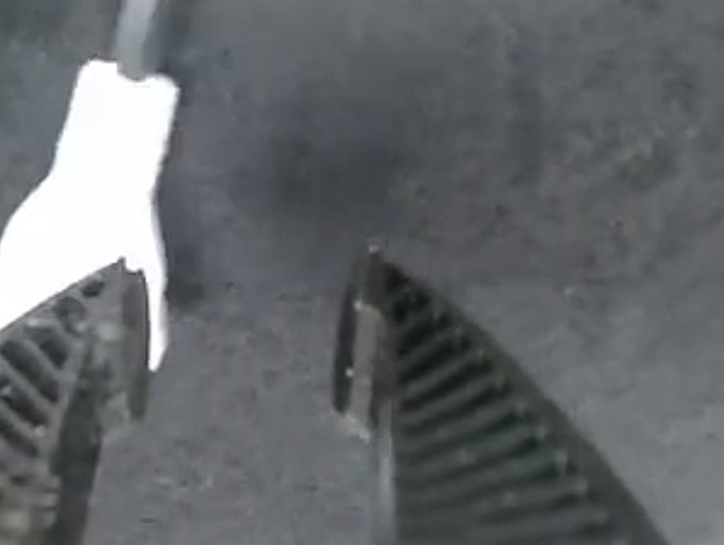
Operator: Compute the norm of the vector from point (560, 499) to the white plug at (83, 217). No need to be exact. Tell me briefly.
Robot: Just about 6 cm.
Operator: Compute the norm of the vector from point (290, 222) to point (642, 276). No need to be exact. Tell me briefly.
Robot: Just about 5 cm.
Operator: Compute the norm of the vector from point (8, 407) to point (569, 543). No need to be exact. Tell me briefly.
Robot: Just about 5 cm.
Operator: Compute the norm of the vector from point (710, 47) to point (674, 422). No need to be exact. Tell me briefly.
Robot: Just about 6 cm.
Operator: Need depth of point (642, 276) from the camera. No need to be exact. Tell me briefly.
Robot: Approximately 15 cm.
Operator: Could you estimate how far the white plug at (83, 217) is from the camera? No need to be exact. Tell me briefly.
Robot: About 13 cm.
Operator: Guess how far point (290, 222) is from the lens. No need to be exact. Tell me briefly.
Robot: Somewhere near 14 cm.
